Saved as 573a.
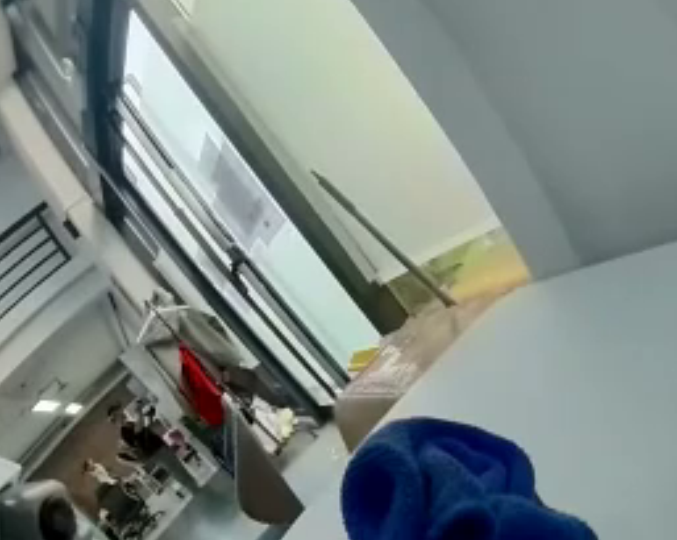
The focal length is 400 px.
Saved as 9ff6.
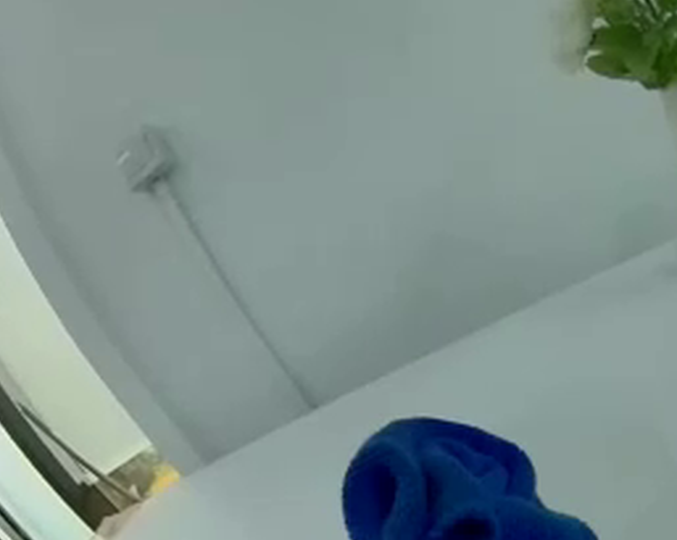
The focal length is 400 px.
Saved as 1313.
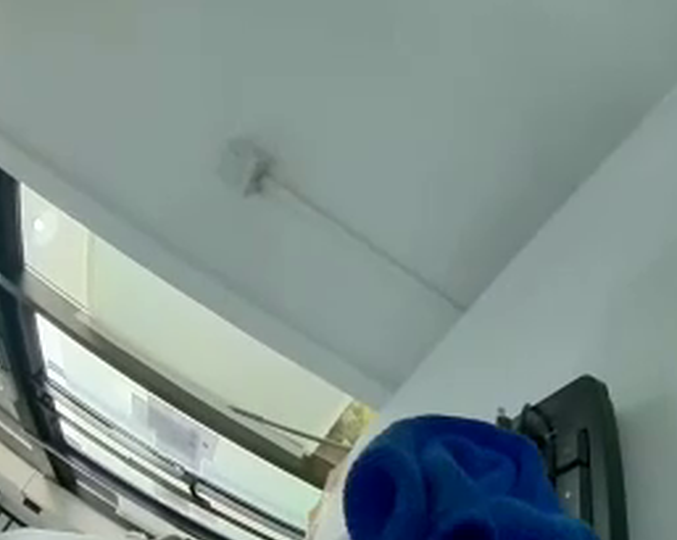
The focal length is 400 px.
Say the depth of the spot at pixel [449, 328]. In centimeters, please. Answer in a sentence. From where the picture was taken, the spot at pixel [449, 328] is about 80 cm away.
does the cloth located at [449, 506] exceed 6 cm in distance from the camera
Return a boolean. true
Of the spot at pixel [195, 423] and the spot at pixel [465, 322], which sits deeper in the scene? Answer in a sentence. Measured from the camera, the farther of the spot at pixel [195, 423] and the spot at pixel [465, 322] is the spot at pixel [195, 423].
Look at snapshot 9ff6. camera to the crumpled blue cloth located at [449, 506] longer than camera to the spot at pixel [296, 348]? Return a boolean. false
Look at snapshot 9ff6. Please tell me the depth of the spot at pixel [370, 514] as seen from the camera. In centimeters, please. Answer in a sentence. As far as I can tell, the spot at pixel [370, 514] is 9 cm from the camera.
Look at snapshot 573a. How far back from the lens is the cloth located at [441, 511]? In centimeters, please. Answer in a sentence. The estimated depth of the cloth located at [441, 511] from the camera is 8 cm.
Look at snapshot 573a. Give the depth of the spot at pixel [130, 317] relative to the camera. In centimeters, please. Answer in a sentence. The distance between the camera and the spot at pixel [130, 317] comes out to 388 cm.
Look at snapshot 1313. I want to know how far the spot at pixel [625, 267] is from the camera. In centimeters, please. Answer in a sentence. The camera depth at the spot at pixel [625, 267] is 23 cm.
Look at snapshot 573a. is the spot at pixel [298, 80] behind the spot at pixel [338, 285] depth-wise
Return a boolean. false
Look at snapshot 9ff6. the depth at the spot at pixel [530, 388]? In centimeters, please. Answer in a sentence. In camera coordinates, the spot at pixel [530, 388] has a depth of 29 cm.
